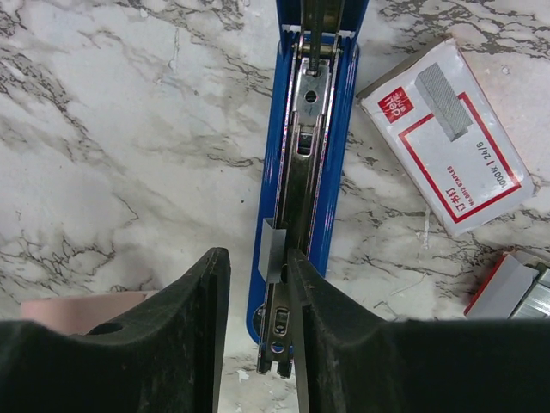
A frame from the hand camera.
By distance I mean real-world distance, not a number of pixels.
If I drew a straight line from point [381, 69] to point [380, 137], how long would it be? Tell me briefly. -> My estimate is 2.7 cm.
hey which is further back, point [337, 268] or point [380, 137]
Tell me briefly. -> Looks like point [337, 268].
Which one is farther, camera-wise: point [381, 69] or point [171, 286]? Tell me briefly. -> That would be point [381, 69].
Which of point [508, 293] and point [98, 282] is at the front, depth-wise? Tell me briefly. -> Closer: point [508, 293]
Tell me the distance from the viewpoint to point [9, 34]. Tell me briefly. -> Maybe 16.5 cm.
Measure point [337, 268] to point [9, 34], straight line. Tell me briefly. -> Best guess: 18.6 cm.
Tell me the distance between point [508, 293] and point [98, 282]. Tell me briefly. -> Just about 20.2 cm.
